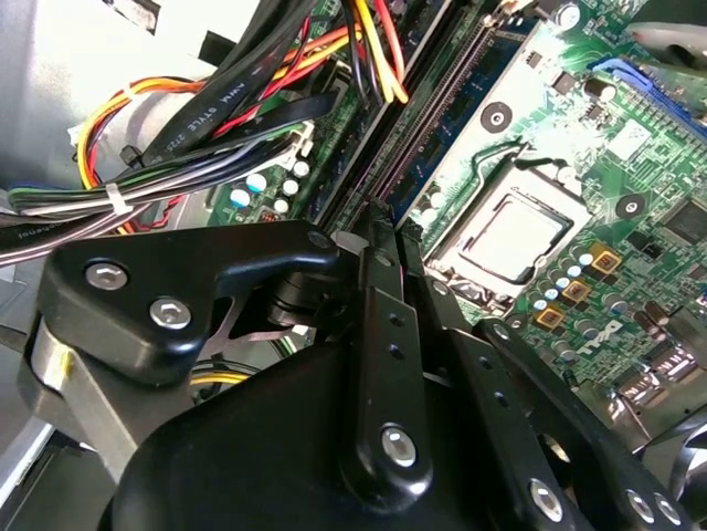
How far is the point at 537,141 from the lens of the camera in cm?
17.0

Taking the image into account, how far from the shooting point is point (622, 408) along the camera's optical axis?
0.802ft

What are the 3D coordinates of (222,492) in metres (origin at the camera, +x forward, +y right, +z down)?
(0.053, -0.016, 0.028)

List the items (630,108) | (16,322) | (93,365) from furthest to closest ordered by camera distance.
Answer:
(16,322)
(630,108)
(93,365)

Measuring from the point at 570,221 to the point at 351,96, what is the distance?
0.11 meters

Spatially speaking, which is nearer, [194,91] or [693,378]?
[194,91]

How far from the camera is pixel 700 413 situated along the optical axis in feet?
0.60

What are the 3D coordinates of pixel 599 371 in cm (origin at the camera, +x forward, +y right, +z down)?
(24.0, 13.7, 6.0)

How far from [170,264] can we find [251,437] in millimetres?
37

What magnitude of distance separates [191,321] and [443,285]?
0.262 feet

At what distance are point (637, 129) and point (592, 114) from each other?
2.0cm

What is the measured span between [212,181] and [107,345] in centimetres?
6.3

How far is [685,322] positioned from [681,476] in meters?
0.07

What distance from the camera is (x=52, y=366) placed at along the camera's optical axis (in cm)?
7.2

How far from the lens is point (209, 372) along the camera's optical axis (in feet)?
0.66

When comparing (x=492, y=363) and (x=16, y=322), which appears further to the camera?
(x=16, y=322)

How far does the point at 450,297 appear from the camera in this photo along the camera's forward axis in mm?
126

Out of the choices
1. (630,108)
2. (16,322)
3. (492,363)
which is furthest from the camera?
(16,322)

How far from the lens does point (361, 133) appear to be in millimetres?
147

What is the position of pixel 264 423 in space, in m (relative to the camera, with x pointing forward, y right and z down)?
(0.064, -0.013, 0.023)

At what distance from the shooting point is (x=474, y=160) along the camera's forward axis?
0.17m

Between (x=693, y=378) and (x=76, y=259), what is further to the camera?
(x=693, y=378)

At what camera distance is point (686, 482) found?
0.19 meters
